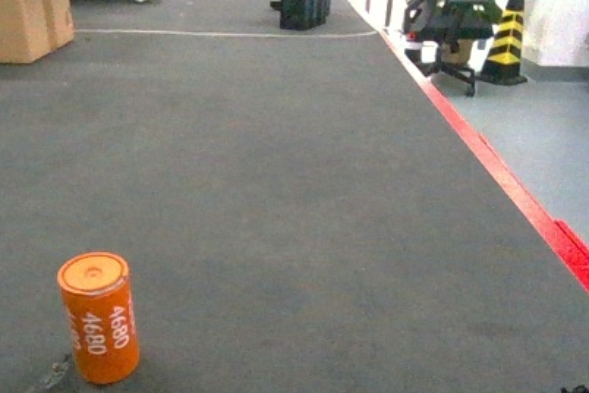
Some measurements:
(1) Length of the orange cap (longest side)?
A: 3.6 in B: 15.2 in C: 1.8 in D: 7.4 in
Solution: A
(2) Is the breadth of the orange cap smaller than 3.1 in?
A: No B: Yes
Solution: B
